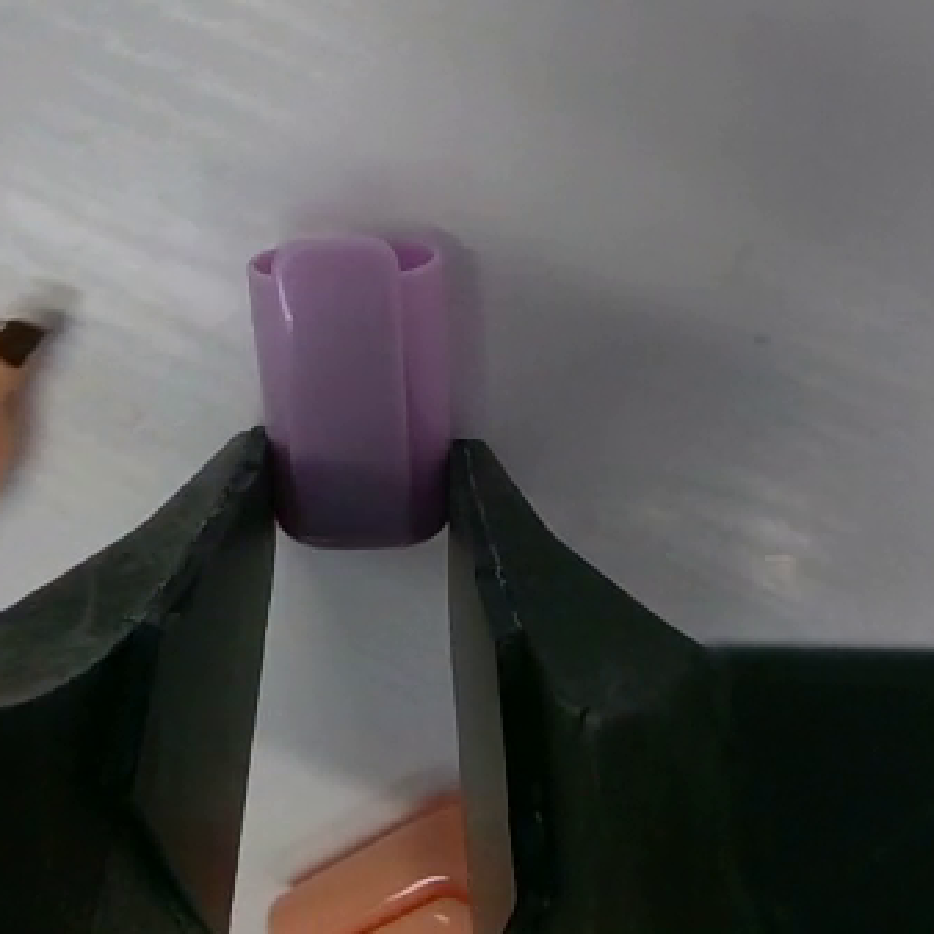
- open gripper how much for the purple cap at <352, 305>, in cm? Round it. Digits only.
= 2
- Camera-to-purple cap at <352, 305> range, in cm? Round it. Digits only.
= 13
